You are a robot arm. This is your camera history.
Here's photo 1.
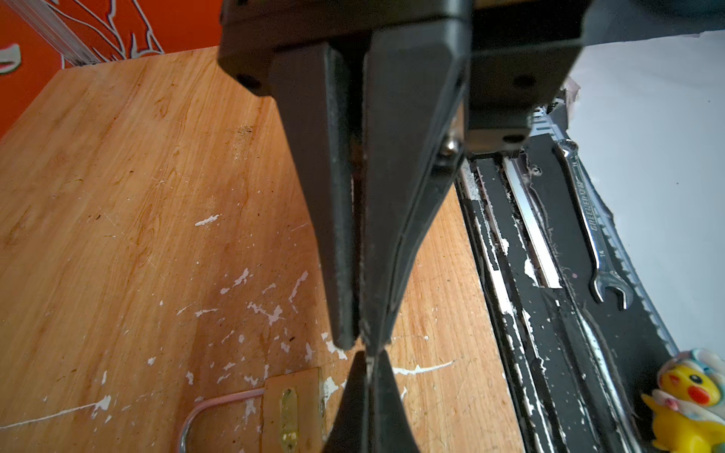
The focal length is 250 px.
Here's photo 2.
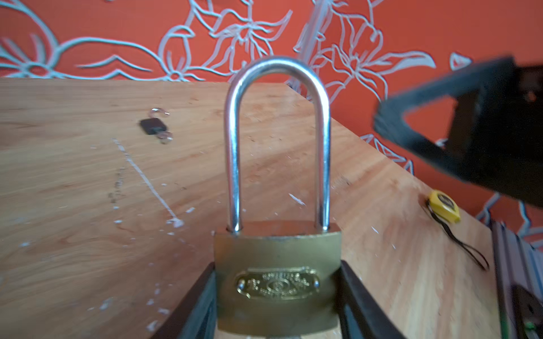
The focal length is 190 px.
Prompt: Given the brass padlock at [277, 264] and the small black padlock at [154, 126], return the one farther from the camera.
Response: The small black padlock.

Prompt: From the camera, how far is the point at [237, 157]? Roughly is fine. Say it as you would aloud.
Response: Eight centimetres.

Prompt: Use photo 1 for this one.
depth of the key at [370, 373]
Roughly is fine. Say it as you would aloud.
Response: Eight centimetres.

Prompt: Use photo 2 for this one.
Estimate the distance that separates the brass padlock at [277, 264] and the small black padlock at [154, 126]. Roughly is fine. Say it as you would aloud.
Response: Thirty-three centimetres.

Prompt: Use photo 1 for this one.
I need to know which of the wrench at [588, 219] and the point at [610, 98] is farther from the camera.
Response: The point at [610, 98].

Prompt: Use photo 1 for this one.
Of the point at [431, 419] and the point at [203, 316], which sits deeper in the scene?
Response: The point at [203, 316].

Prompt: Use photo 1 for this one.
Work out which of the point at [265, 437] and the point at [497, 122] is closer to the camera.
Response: The point at [497, 122].

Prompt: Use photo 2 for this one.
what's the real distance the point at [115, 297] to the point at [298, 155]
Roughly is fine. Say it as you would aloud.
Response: Thirty-three centimetres.

